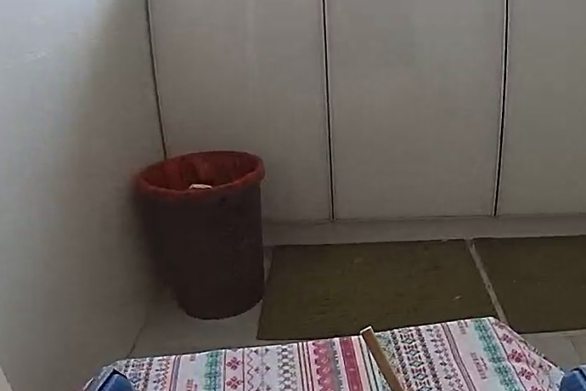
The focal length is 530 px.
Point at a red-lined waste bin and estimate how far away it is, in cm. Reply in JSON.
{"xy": [200, 201], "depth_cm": 95.5}
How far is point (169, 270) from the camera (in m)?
1.07
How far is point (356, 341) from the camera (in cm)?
58.0
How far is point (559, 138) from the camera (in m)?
1.20
